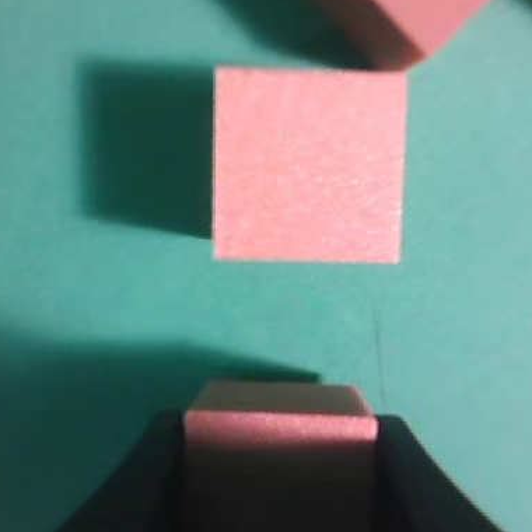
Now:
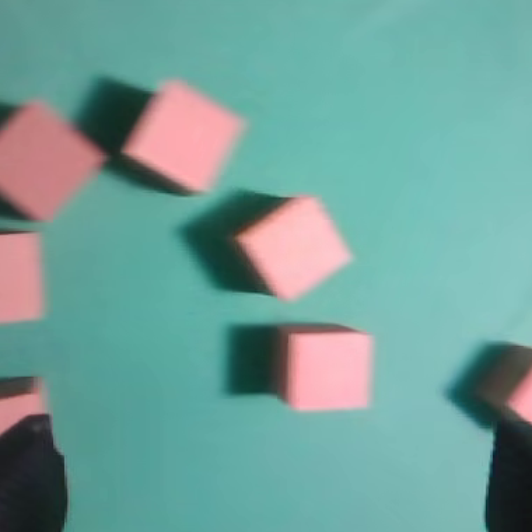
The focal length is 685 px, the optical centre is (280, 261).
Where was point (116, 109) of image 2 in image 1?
out of view
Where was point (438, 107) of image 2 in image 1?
out of view
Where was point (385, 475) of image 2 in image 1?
out of view
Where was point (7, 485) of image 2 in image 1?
on the gripper
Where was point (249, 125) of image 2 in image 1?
out of view
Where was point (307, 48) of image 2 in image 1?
out of view
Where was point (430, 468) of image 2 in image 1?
out of view
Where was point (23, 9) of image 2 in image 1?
out of view
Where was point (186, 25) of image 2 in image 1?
out of view
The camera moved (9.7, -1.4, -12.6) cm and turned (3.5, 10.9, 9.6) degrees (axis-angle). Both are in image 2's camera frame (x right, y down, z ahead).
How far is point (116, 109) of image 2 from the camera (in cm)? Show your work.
Same point in image 1: out of view, so can't triangulate
Estimated depth ≈ 27.3 cm
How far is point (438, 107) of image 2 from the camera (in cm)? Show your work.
Same point in image 1: out of view, so can't triangulate
Estimated depth ≈ 31.2 cm
